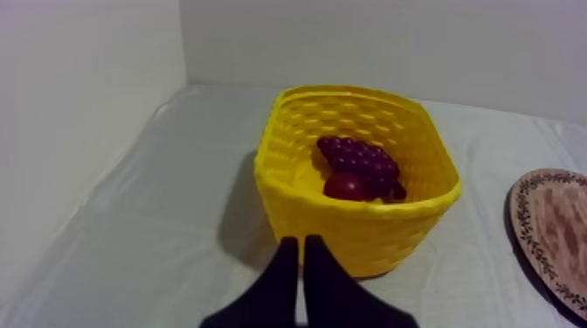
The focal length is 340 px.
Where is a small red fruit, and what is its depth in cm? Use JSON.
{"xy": [343, 186], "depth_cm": 37.3}
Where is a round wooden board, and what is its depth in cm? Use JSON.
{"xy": [547, 209], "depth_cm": 35.6}
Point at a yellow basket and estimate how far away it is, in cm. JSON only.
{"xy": [374, 231], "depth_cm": 25.6}
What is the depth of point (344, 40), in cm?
60.1
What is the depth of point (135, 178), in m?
0.450
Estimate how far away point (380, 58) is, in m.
0.607
